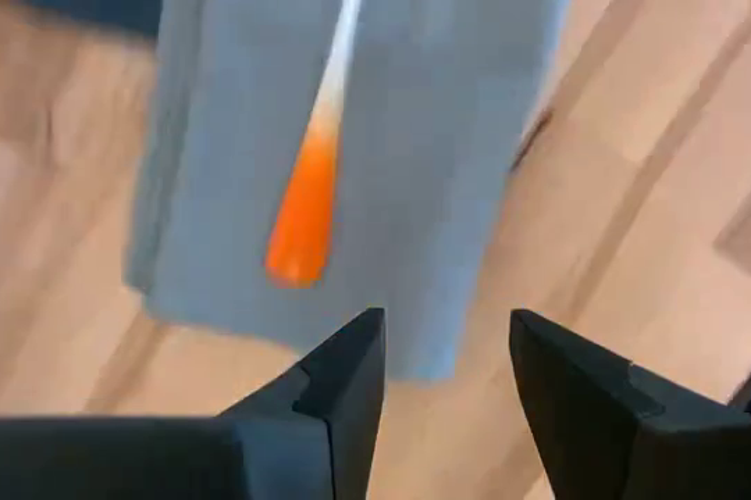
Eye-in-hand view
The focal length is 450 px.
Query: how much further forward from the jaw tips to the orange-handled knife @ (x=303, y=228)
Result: About 60 mm.
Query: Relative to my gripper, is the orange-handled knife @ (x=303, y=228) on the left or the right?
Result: Left.
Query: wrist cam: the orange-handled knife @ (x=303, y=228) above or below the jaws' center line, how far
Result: Up by 8 mm.
